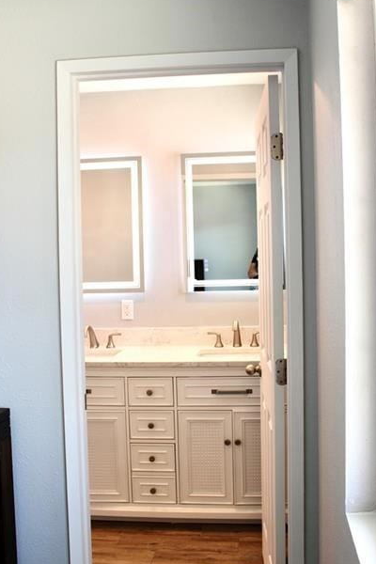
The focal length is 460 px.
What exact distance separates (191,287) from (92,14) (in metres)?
1.69

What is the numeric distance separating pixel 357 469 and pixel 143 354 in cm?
182

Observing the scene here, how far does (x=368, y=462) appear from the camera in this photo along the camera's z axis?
105cm

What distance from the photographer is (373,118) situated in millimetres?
1024

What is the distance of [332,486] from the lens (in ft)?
4.24

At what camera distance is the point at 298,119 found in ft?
5.17

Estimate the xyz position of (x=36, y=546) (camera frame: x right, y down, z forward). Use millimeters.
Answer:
(-572, 998, 1778)

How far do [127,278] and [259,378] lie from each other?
1.12 m

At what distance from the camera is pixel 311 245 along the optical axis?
62.6 inches

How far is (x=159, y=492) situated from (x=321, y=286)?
5.66 ft

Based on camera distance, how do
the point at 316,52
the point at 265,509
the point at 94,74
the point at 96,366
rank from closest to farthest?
the point at 316,52 → the point at 94,74 → the point at 265,509 → the point at 96,366

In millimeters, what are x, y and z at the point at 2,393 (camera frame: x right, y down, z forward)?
(-711, 426, 1796)

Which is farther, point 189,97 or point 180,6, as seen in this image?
point 189,97

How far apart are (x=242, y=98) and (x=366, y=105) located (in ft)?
6.55

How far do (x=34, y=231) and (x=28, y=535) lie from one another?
1.15 m

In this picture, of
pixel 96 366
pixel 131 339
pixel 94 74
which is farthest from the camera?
pixel 131 339

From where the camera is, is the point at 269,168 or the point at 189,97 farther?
the point at 189,97

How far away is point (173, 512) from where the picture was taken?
2.56 metres

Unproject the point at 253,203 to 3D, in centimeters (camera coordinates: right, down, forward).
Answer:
(42, -50, 293)

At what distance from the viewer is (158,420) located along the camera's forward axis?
2553 millimetres

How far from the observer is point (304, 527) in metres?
1.63

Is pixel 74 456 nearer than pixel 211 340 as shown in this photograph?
Yes

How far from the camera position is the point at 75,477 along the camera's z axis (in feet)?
5.72
